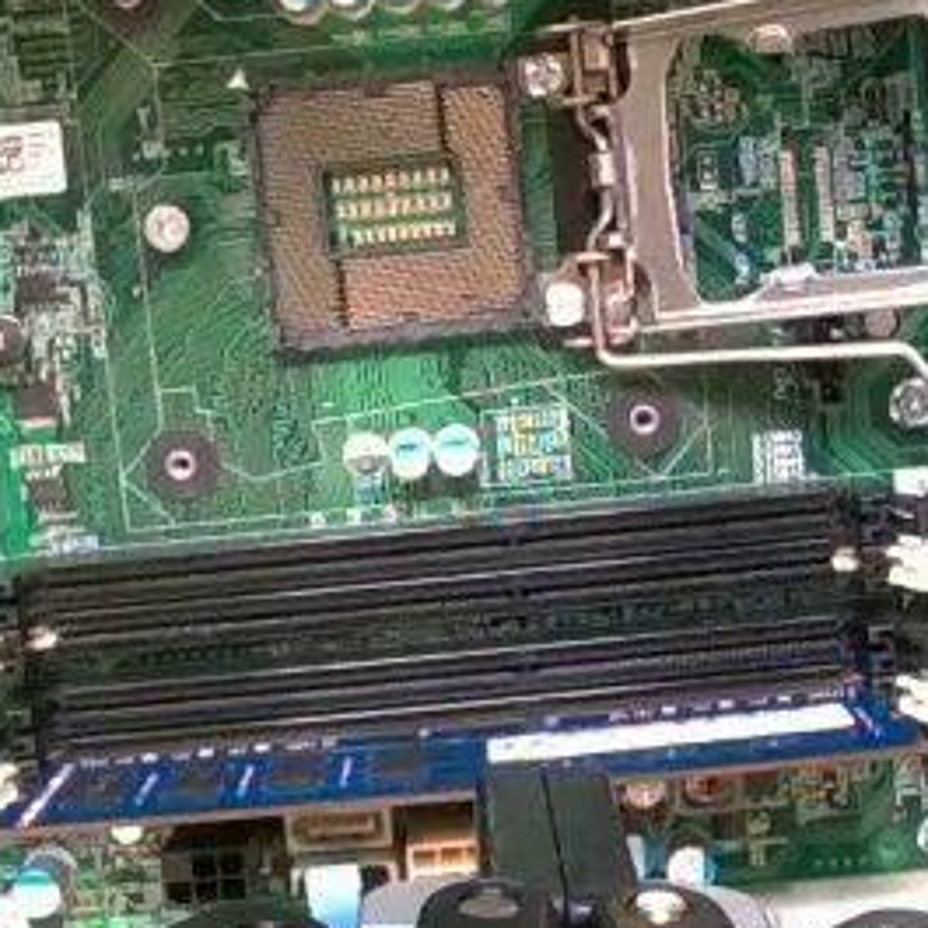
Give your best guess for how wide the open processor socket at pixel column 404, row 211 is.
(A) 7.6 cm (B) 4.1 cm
B
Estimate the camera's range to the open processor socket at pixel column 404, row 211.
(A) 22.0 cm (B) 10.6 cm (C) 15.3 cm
A
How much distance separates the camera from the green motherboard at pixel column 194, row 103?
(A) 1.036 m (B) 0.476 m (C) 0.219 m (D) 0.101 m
C
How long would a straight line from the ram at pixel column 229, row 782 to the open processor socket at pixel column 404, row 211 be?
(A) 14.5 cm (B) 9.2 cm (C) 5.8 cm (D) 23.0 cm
B
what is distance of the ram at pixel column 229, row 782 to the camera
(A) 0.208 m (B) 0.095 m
A
